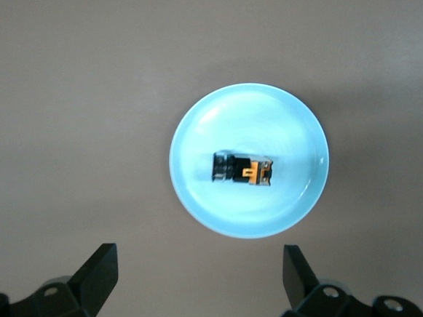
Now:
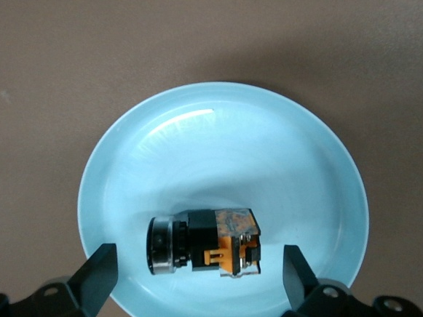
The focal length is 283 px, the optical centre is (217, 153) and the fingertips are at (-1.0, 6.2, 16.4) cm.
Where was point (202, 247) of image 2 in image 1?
[242, 167]
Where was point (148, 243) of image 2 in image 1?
[214, 163]
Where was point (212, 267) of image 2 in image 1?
[245, 180]
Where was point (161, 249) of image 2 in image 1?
[220, 166]
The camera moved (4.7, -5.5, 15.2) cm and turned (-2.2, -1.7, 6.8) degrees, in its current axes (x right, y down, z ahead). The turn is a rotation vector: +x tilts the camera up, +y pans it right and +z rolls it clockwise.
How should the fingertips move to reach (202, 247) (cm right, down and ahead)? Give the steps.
In image 1: (242, 167)
Lens distortion: small
Corrected for the turn = (242, 167) rotated by (2.2, 1.7, -6.8) degrees = (251, 153)
Disparity in y = 153 − 247 = -94 px
Pixels from centre = 153 − 153 = 0 px
Depth = (focal length × move down − pixels from centre × move ahead) / disparity = (283 × (-5.5) − 0 × 15.2) / (-94) = (-1556.5 − 0) / (-94) = -1556.5 / (-94) = 16.6 cm
Right of the camera = (x − centre x) × depth / focal length = (202 − 217) × 16.6 / 283 = -0.9 cm
Down from the camera = (y − centre y) × depth / focal length = (247 − 153) × 16.6 / 283 = 5.5 cm
Offset = (right, down, depth) − fingertips = (-0.9, 5.5, 16.6) − (-1.0, 6.2, 16.4) = (0.1, -0.7, 0.2) cm
Is that point where the fingertips would close? yes
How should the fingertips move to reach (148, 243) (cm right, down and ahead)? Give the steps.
In image 1: (214, 163)
Lens distortion: small
Corrected for the turn = (214, 163) rotated by (2.2, 1.7, -6.8) degrees = (223, 152)
Disparity in y = 152 − 243 = -91 px
Pixels from centre = 152 − 153 = -1 px
Depth = (focal length × move down − pixels from centre × move ahead) / disparity = (283 × (-5.5) − (-1) × 15.2) / (-91) = (-1556.5 − (-15.2)) / (-91) = -1541.3 / (-91) = 16.9 cm
Right of the camera = (x − centre x) × depth / focal length = (148 − 217) × 16.9 / 283 = -4.1 cm
Down from the camera = (y − centre y) × depth / focal length = (243 − 153) × 16.9 / 283 = 5.4 cm
Offset = (right, down, depth) − fingertips = (-4.1, 5.4, 16.9) − (-1.0, 6.2, 16.4) = (-3.1, -0.8, 0.5) cm
Is that point where the fingertips would close? maybe
